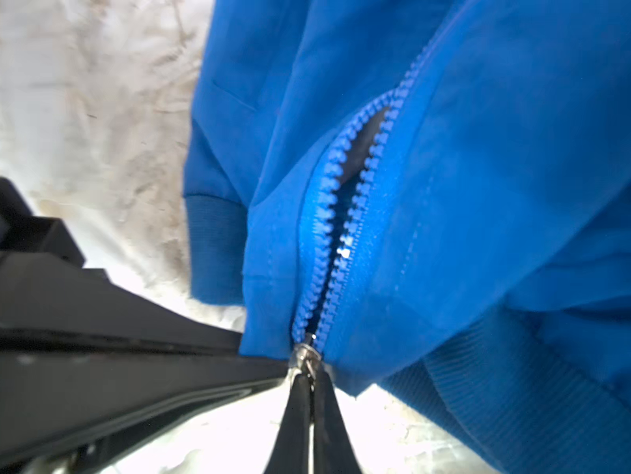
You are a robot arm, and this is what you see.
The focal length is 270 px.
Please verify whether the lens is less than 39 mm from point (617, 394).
No.
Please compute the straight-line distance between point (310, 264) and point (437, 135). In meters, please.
Just about 0.046 m.
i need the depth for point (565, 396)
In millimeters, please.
The camera is 91 mm from point (565, 396).
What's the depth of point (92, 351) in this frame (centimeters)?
I'd say 6.5 cm.
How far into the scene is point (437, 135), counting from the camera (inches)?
Maybe 2.6 in.
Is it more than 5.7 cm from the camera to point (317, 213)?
Yes.
